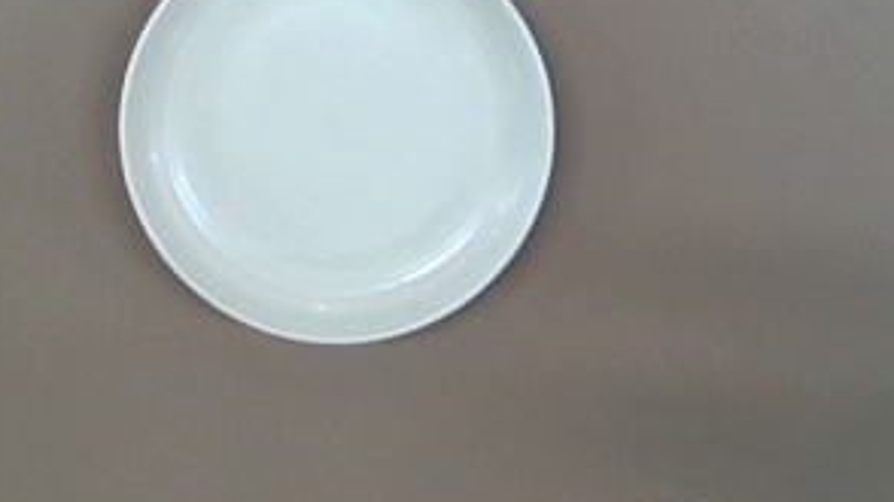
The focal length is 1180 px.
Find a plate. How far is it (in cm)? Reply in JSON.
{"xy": [339, 120], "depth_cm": 56.1}
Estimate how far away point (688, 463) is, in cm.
58.5
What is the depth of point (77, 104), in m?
0.566
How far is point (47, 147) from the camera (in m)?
0.569
